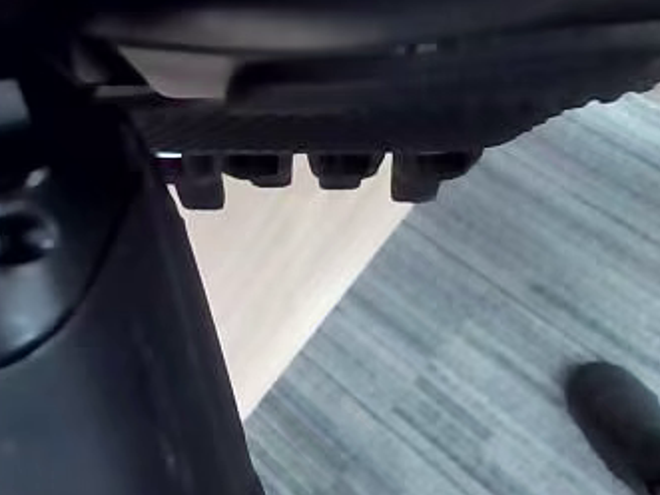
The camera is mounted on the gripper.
(1) So how far away from us is the point at (405, 384) in this picture, in centimeters? No need to be exact. Leave out the unit.
Solution: 66
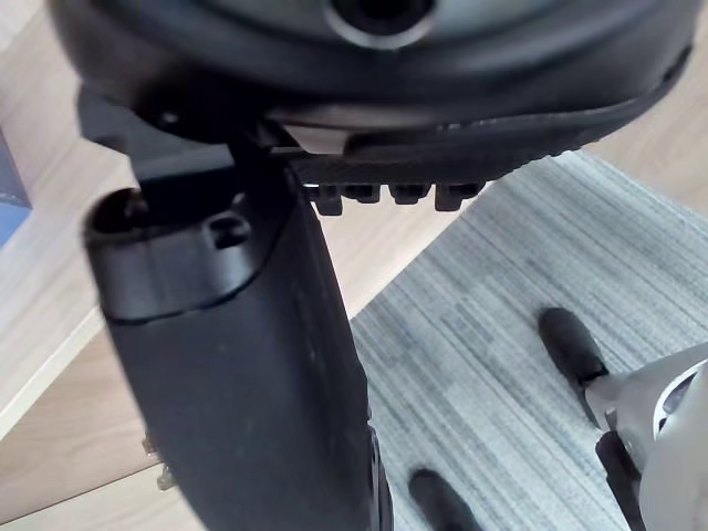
(2) So how far away from us is the point at (395, 322) in this picture, in centimeters? No need to be exact. Leave out the unit.
Solution: 67
